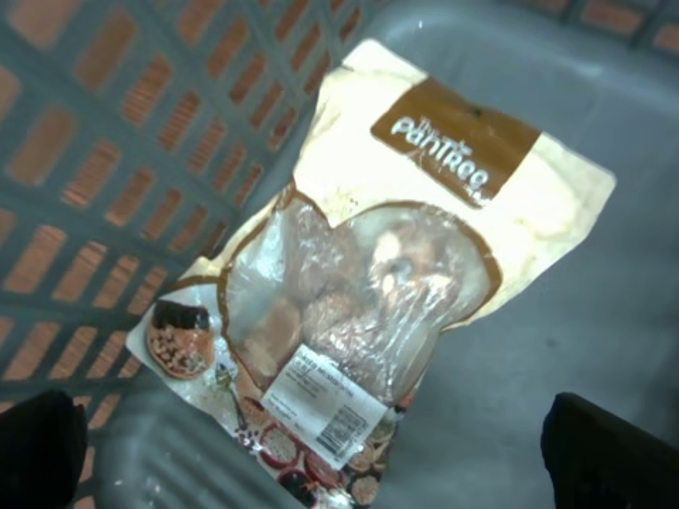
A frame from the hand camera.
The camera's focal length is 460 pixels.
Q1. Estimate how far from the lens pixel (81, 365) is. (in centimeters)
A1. 19.9 cm

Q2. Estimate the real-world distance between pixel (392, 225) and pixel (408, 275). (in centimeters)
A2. 2.5 cm

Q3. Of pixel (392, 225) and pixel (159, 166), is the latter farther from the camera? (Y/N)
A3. N

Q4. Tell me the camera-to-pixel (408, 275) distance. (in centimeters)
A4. 22.4 cm

